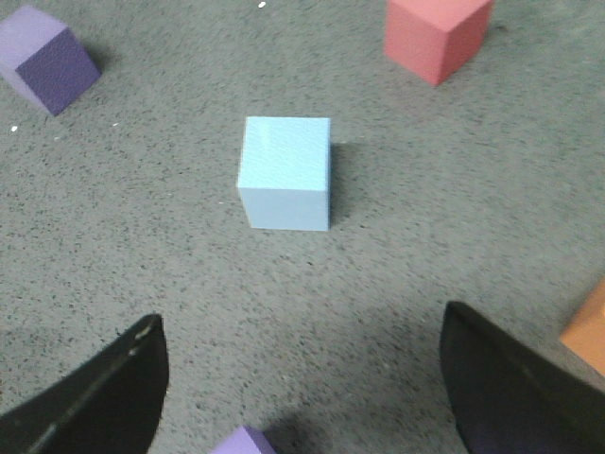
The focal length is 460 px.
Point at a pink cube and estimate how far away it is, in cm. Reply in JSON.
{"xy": [431, 35], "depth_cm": 37.6}
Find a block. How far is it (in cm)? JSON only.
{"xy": [44, 63], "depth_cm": 39.8}
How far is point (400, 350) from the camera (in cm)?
31.1
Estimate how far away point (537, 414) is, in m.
0.074
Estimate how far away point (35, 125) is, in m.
0.429
